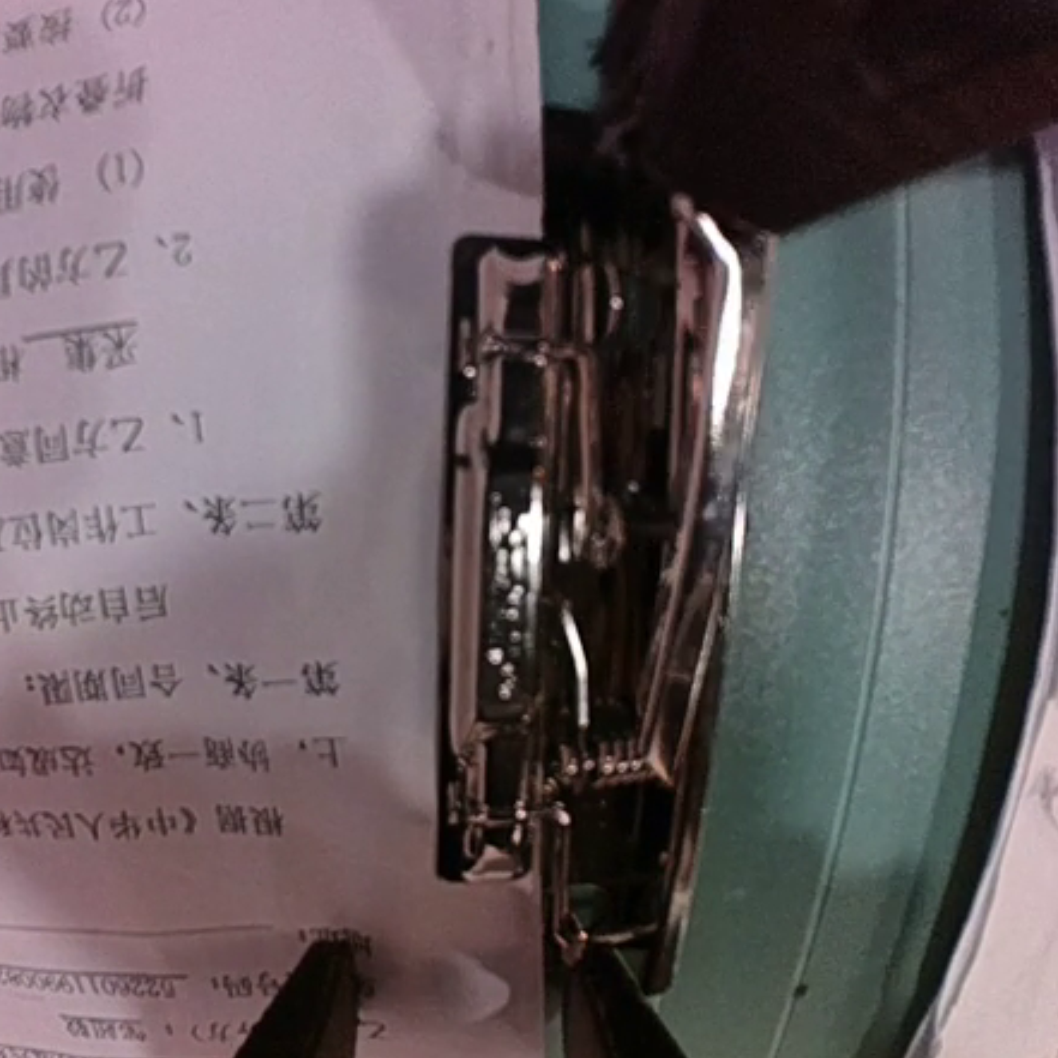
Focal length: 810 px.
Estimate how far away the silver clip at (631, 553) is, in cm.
8.7
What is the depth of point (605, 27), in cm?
7.0
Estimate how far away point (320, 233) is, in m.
0.08
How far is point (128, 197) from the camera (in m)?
0.07
